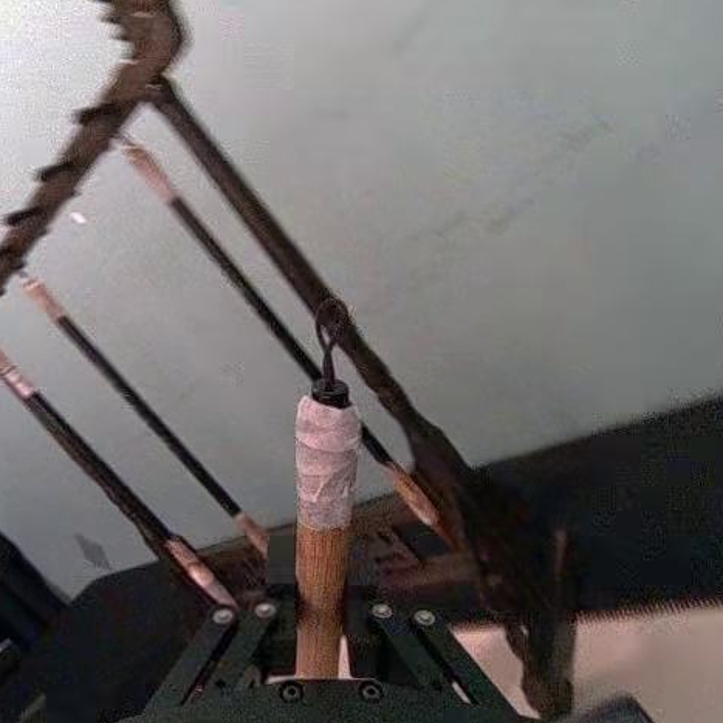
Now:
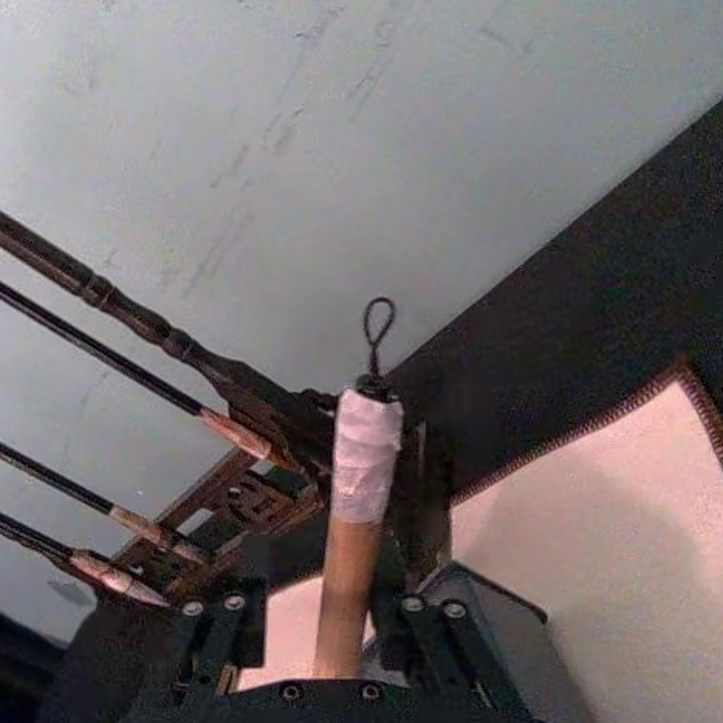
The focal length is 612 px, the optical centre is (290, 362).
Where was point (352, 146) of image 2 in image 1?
[566, 247]
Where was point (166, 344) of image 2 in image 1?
[382, 393]
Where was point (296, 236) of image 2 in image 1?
[474, 308]
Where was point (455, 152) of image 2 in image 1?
[666, 284]
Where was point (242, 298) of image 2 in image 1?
[394, 346]
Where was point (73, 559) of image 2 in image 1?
[169, 542]
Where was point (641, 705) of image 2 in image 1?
out of view
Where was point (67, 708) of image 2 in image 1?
[65, 663]
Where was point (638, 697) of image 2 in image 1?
out of view
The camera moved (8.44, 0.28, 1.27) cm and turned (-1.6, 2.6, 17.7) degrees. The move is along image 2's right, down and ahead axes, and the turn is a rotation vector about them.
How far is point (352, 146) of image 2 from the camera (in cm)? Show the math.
Match in image 1: (566, 247)
Lens distortion: small
With the camera's turn undone = (566, 247) rotated by (1.6, -2.6, -17.7) degrees = (486, 158)
Disparity in x = 486 - 352 = 134 px
Pixels from centre = 486 - 290 = 196 px
Depth = (focal length · move right - pixels from centre · move ahead) / disparity = (612 · 8.44 - 196 · 1.27) / 134 = (5165.28 - 248.92) / 134 = 4916.36 / 134 = 36.7 cm
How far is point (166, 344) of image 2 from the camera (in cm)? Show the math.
Match in image 1: (382, 393)
Lens distortion: small
With the camera's turn undone = (382, 393) rotated by (1.6, -2.6, -17.7) degrees = (357, 351)
Disparity in x = 357 - 166 = 191 px
Pixels from centre = 357 - 290 = 67 px
Depth = (focal length · move right - pixels from centre · move ahead) / disparity = (612 · 8.44 - 67 · 1.27) / 191 = (5165.28 - 85.09) / 191 = 5080.19 / 191 = 26.6 cm
